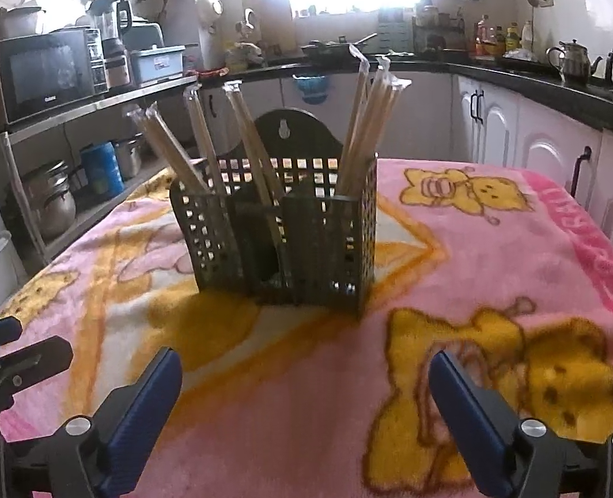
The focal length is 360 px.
Could you estimate how far the surface at <64, 211> is from the camera?
0.89 metres
What distance separates the surface at <430, 74> from the camera?
1.43 metres
Estimate the real-world distance between the surface at <64, 211> and the surface at <518, 399>.
1.14 metres
Need the farther of the surface at <79, 184> and the surface at <203, 79> from the camera.
The surface at <203, 79>
From where the camera is, is the surface at <518, 399> the more distant one compared to the surface at <449, 304>? Yes or no?
No
How far from the surface at <430, 74> is the surface at <203, 79>?
1.12 metres
What distance is the surface at <358, 0> from the camera at?
1.80 metres
What is the direct line distance between the surface at <449, 304> and the surface at <358, 0>?
2.20 metres
